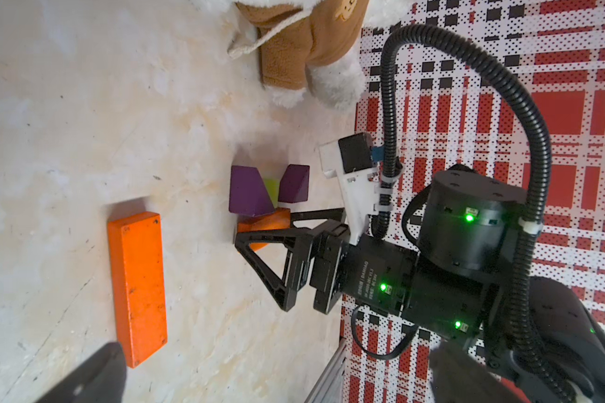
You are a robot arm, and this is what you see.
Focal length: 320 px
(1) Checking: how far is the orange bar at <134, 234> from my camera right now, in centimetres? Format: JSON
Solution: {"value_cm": 19.2}
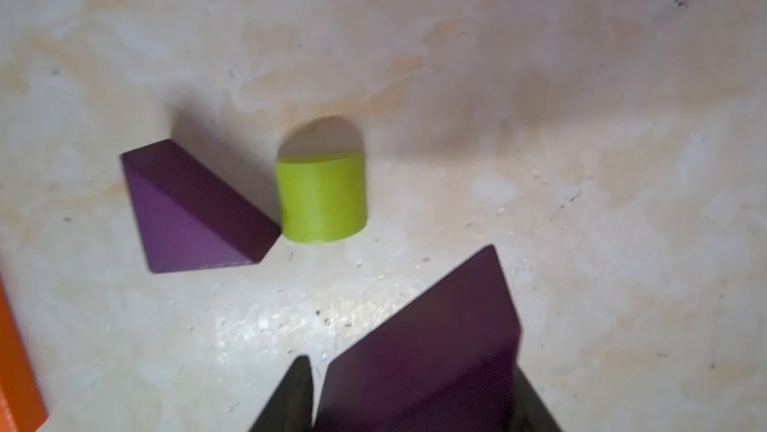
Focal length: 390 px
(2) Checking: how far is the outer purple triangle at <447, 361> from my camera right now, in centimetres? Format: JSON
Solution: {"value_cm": 8.3}
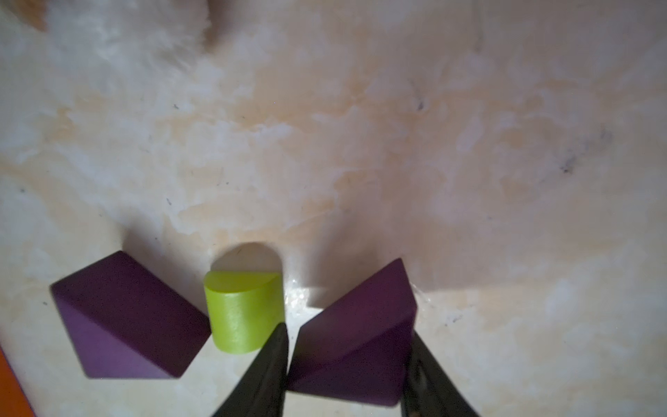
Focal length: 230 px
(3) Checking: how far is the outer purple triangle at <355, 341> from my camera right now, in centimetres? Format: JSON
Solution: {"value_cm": 8.2}
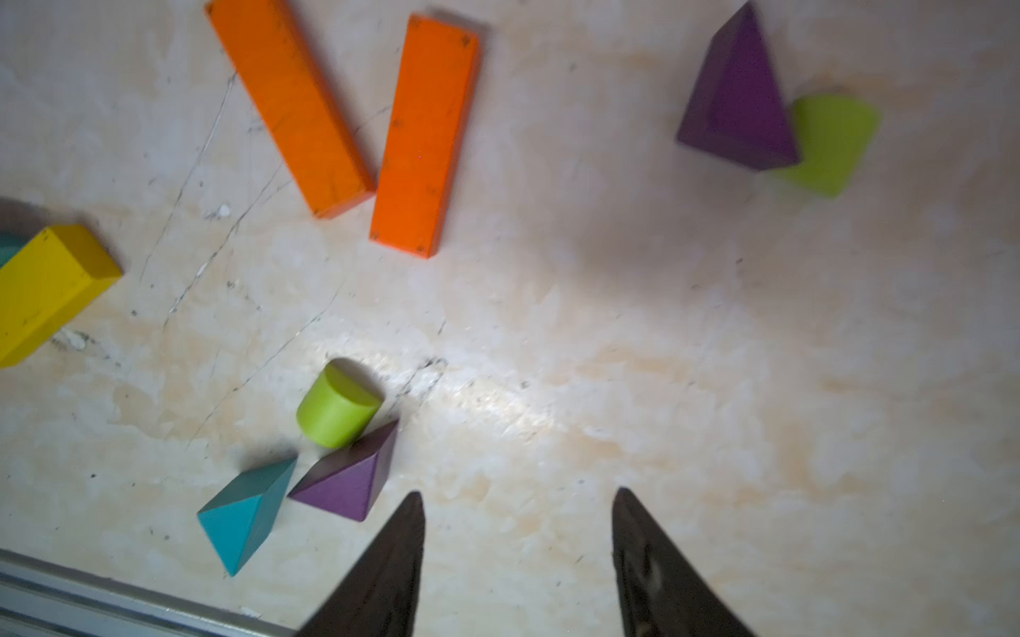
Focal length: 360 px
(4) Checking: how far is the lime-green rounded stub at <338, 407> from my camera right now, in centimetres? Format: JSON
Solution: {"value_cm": 18.4}
